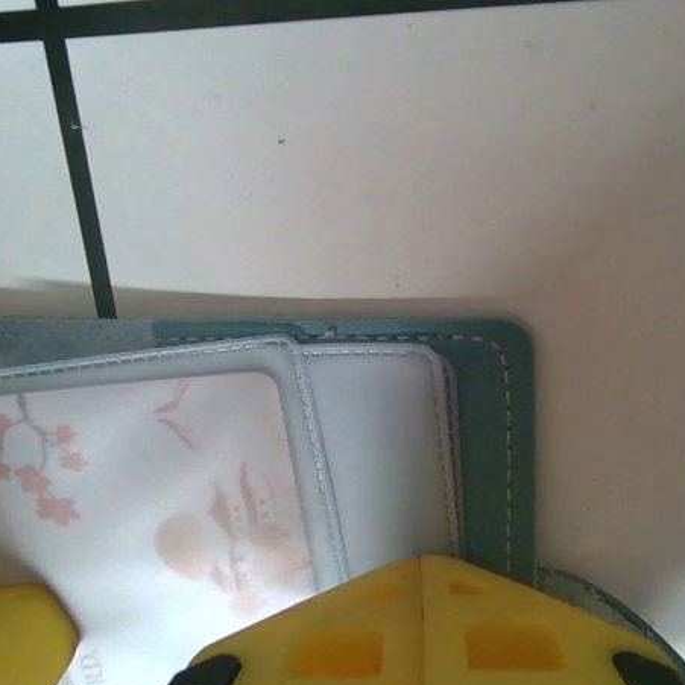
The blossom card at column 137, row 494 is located 0.048 metres from the end effector's fingertips.
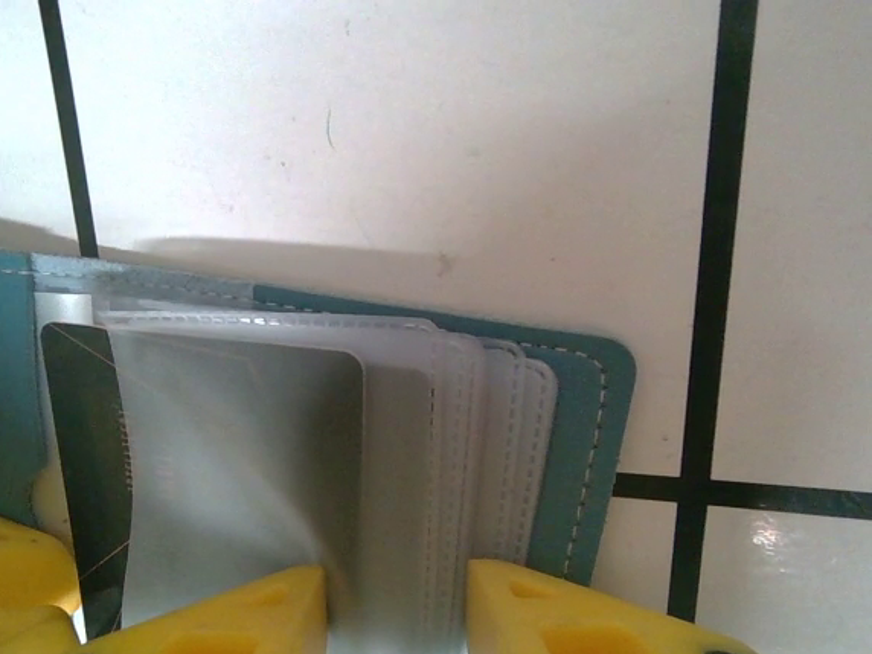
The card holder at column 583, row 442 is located 0.037 metres from the end effector's fingertips.
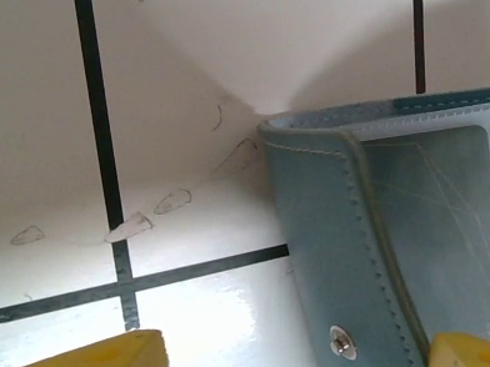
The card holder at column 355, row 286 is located 0.019 metres from the end effector's fingertips.
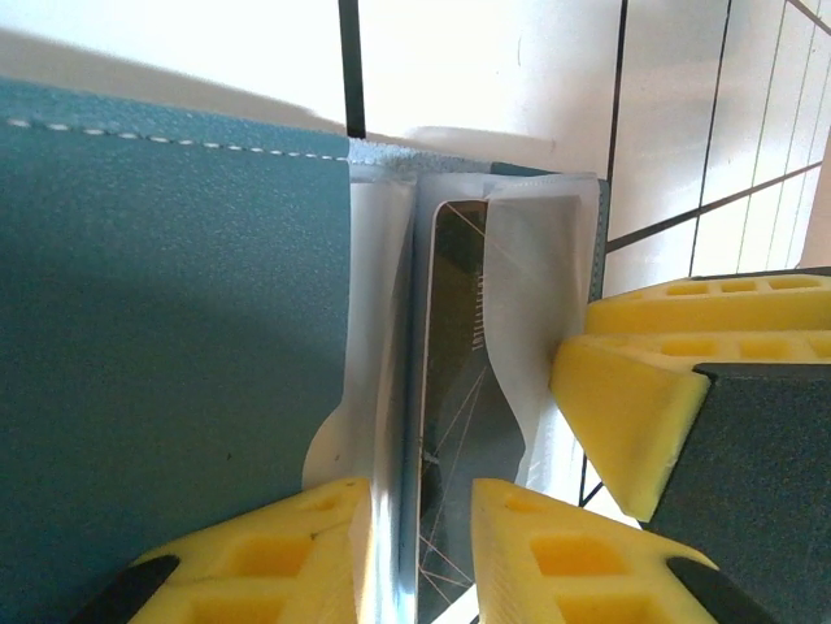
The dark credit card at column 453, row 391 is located 0.021 metres from the end effector's fingertips.
